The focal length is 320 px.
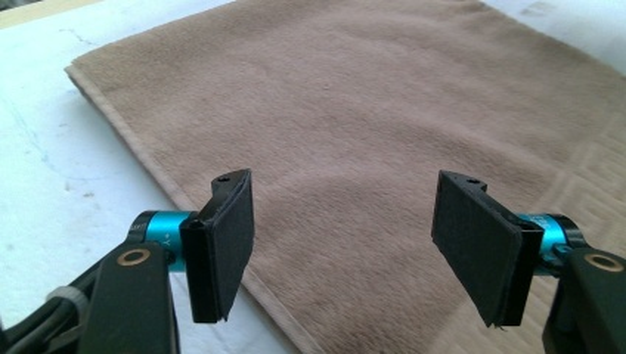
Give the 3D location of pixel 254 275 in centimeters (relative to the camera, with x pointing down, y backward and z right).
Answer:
(4.9, -16.0, -2.9)

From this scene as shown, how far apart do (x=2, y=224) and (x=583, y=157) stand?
36.5 cm

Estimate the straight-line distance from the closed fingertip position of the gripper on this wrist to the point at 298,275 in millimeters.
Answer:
67

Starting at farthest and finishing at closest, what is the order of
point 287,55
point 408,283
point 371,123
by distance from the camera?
point 287,55 → point 371,123 → point 408,283

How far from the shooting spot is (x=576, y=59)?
300mm

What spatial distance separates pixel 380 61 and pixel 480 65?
9.3cm

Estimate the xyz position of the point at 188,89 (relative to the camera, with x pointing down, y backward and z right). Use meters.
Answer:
(-0.064, -0.232, -0.091)

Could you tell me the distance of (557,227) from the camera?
7.6cm

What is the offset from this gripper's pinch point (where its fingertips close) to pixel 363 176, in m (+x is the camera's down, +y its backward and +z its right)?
(-0.008, -0.090, 0.022)

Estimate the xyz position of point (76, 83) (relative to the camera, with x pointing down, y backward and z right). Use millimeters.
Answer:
(-64, -218, -163)

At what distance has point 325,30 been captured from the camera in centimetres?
29.0

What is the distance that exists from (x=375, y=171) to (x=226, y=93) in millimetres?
123

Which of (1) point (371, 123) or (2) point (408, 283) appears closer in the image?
(2) point (408, 283)

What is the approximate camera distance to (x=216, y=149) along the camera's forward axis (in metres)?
0.21

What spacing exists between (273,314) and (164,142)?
5.12 inches

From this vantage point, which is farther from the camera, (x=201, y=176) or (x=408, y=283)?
(x=201, y=176)

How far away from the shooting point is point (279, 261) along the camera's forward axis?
16.6 cm

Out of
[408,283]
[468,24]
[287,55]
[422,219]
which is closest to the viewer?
[408,283]

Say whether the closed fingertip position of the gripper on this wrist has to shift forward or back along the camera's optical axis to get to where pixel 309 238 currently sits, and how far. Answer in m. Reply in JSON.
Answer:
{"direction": "forward", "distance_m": 0.062}

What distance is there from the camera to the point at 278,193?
191 millimetres

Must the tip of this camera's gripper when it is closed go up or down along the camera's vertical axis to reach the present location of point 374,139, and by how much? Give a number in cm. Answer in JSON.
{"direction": "up", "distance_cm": 3.4}

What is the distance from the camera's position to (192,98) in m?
0.23

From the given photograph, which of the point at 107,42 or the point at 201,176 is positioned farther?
the point at 107,42

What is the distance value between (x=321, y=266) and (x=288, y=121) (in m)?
0.11

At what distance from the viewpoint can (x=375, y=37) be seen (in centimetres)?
29.1

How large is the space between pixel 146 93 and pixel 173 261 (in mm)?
186

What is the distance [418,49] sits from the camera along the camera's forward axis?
289mm
